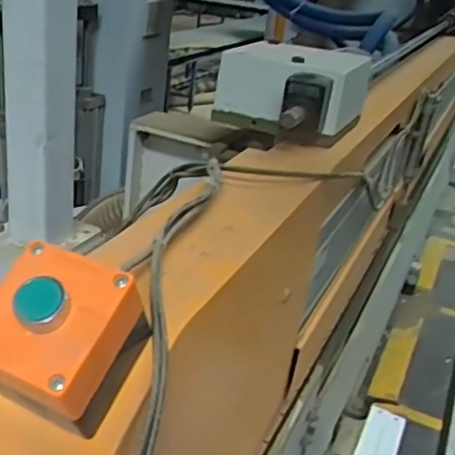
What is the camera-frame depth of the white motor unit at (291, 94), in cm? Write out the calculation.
Opposite edges: (216, 82), (363, 103)
Real size across the view ≈ 18.8 cm
Apparent size = √((363 − 216)² + (103 − 82)²) = 148 px
Focal length ≈ 610 px
Depth = focal length × real size / apparent size = 610 × 18.8 / 148 = 77.5 cm
